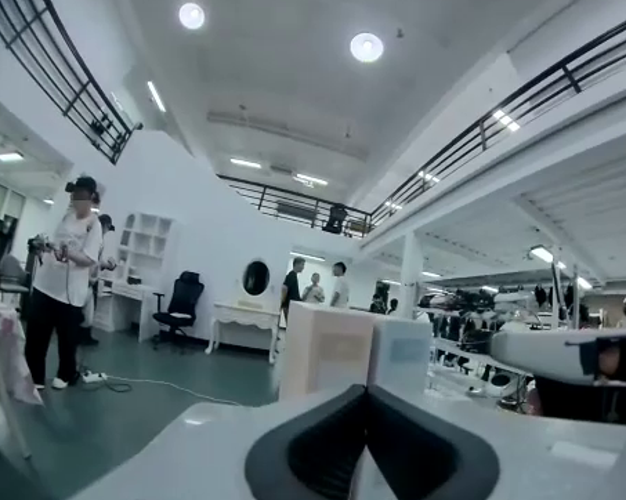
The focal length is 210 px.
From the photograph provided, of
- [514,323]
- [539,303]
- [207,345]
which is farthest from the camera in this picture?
[207,345]

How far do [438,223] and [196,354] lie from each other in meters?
3.83

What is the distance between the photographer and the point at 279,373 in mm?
2466

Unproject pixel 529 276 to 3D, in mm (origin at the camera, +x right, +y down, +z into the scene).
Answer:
(1944, 178, 1250)

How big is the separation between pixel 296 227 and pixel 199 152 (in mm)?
4946

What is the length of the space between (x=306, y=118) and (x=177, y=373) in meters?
6.48

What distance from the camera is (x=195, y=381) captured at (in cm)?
184.8

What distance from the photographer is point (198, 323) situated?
309.2 cm

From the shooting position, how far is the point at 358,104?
15.859 ft

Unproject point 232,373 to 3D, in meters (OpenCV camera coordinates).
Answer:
(-1.021, 1.429, 2.238)

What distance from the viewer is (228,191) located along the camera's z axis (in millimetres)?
3704

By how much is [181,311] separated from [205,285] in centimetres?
54.4

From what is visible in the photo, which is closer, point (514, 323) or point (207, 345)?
point (514, 323)

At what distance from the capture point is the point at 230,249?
11.481ft

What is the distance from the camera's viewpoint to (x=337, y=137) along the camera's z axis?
6.18m

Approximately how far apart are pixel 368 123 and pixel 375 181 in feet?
5.48

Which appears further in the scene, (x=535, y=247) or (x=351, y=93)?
(x=351, y=93)

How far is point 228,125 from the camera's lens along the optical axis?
6.38 metres

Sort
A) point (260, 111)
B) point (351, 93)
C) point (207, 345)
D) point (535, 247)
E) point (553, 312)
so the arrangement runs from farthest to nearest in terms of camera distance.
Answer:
point (260, 111), point (351, 93), point (207, 345), point (535, 247), point (553, 312)

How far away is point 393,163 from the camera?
513.7 cm

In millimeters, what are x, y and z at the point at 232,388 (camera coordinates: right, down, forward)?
(-891, 1380, 1869)

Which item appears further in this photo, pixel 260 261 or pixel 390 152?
pixel 390 152

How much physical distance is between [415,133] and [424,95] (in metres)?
0.83
